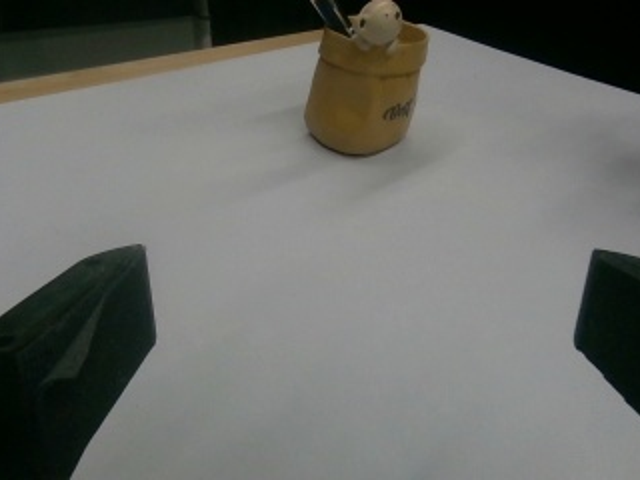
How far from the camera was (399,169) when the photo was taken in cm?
31.4

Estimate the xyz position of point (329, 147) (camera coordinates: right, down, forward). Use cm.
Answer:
(0.6, -6.8, 31.9)

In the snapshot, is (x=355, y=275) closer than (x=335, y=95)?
Yes

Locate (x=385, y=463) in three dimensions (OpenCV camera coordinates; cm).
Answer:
(2.3, 8.0, 15.4)

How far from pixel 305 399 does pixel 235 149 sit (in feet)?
0.661

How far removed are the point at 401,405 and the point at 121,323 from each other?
13.0cm

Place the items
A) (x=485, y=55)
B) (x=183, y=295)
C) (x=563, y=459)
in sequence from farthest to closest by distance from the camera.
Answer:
(x=485, y=55) → (x=183, y=295) → (x=563, y=459)

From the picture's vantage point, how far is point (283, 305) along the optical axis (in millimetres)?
206

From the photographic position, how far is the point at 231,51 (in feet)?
1.758

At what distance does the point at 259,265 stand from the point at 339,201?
7.6 centimetres

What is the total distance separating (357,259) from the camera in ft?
0.772

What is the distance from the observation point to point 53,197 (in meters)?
0.253

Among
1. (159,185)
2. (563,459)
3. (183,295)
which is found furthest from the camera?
(159,185)

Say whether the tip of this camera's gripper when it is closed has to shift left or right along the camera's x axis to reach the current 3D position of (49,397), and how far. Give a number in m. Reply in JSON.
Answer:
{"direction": "left", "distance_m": 0.045}

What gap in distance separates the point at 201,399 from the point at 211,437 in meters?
0.016

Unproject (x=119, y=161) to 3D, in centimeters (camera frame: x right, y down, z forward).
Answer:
(-13.4, -5.3, 28.9)

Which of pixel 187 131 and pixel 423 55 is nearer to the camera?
pixel 423 55

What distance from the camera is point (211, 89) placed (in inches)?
15.48

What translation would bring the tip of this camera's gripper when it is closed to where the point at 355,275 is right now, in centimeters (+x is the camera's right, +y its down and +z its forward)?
(0.8, 1.1, 11.3)

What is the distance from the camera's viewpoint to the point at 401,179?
30.3 centimetres

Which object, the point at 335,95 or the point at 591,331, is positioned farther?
the point at 335,95

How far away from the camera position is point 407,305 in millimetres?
213

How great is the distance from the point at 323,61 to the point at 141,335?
0.258m

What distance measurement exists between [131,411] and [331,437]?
0.246ft

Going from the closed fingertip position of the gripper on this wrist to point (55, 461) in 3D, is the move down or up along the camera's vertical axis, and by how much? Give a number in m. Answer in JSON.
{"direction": "down", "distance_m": 0.022}

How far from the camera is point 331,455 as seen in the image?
155 mm

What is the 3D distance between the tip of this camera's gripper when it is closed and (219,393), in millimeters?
91
